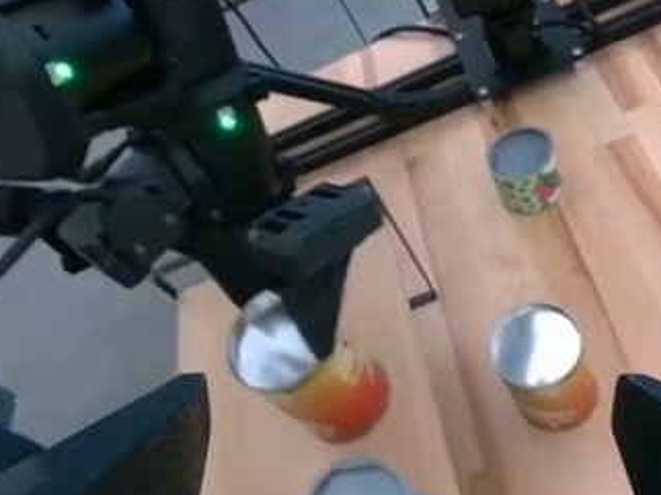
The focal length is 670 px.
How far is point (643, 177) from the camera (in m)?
0.64
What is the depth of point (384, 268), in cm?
51.2
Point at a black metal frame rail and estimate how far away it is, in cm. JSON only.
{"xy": [378, 113], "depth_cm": 76.8}
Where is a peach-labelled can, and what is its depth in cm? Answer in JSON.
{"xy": [542, 370], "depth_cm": 46.9}
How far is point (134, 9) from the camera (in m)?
0.27
